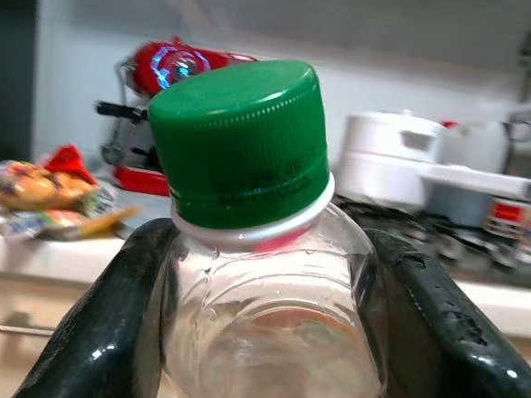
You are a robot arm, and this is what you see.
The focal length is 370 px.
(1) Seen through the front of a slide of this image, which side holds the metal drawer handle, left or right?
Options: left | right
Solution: left
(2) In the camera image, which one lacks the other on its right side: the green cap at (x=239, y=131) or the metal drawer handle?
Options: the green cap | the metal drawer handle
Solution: the green cap
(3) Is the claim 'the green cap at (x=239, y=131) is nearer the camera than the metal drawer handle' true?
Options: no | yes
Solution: yes
